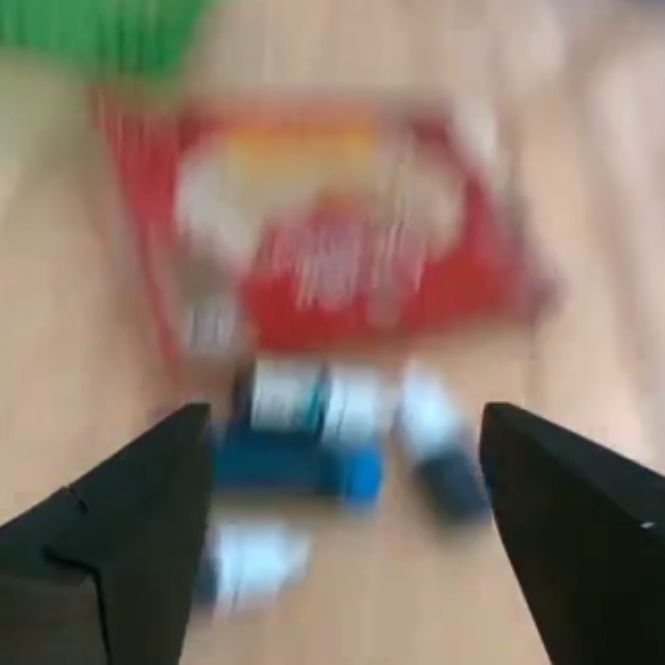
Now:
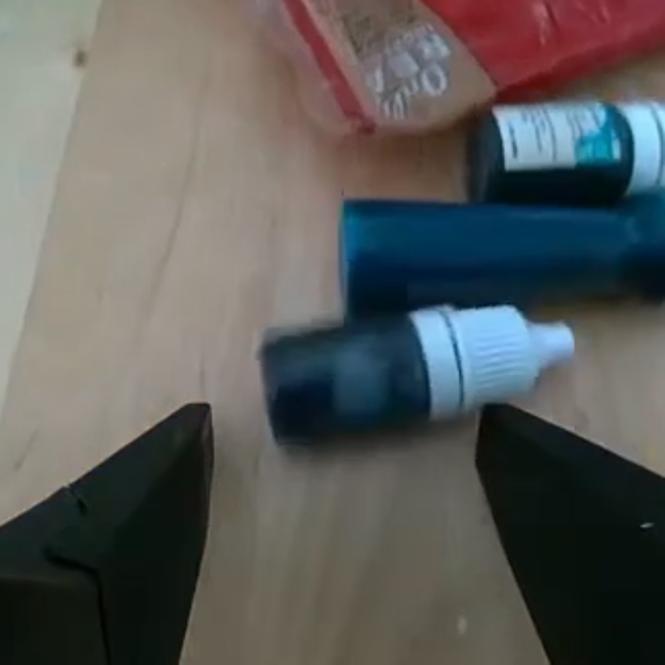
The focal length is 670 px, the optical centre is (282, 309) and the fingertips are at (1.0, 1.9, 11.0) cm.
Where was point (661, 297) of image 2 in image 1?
[334, 496]
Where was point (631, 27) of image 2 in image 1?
[340, 341]
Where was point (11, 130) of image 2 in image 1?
out of view
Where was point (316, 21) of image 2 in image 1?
[158, 271]
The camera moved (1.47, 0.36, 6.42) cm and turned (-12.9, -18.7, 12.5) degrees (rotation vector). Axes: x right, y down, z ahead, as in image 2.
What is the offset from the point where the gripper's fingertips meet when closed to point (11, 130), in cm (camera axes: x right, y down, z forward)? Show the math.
Same point in image 1: out of view, so can't triangulate
Depth ≈ 14.1 cm
Right of the camera = (x − centre x) × depth / focal length = (11 − 282) × 14.1 / 670 = -5.7 cm
Down from the camera = (y − centre y) × depth / focal length = (130 − 309) × 14.1 / 670 = -3.8 cm
Offset = (right, down, depth) − fingertips = (-5.7, -3.8, 14.1) − (1.0, 1.9, 11.0) = (-6.7, -5.7, 3.1) cm
If I closed now, would that point be between the fingertips? no
